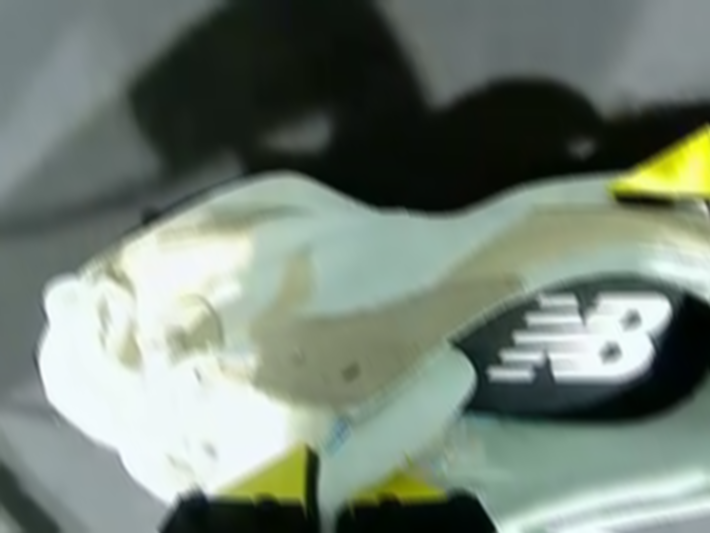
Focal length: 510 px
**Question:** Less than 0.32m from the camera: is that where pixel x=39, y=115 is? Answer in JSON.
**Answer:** {"result": true}

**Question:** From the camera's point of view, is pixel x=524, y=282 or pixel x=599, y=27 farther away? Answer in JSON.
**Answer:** {"result": "pixel x=599, y=27"}

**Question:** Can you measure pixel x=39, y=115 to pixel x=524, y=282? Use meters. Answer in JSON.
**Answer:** {"result_m": 0.245}

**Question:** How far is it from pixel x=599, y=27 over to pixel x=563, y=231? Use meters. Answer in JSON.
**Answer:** {"result_m": 0.095}

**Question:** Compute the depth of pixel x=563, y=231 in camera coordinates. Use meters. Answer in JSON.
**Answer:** {"result_m": 0.118}

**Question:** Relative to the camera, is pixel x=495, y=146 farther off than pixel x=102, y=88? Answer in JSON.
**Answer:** {"result": false}

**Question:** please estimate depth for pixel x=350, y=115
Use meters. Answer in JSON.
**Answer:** {"result_m": 0.189}

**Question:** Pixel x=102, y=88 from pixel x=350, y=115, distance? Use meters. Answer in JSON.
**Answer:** {"result_m": 0.122}

